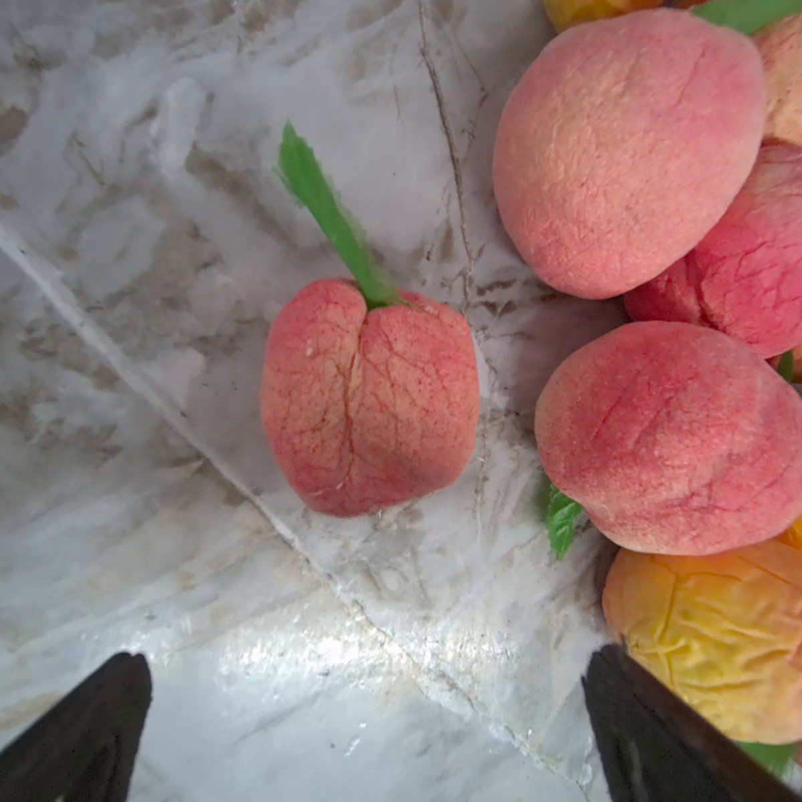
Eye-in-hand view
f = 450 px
What left/right and up/down correction puts the peach seen at x=371, y=388 dead ahead of the jaws (centimetres)?
Just 0.1 cm right and 4.5 cm up.

How far away along the pointing direction is the peach seen at x=371, y=388 from the gripper fingertips (centimetres)?
Roughly 3.6 cm.

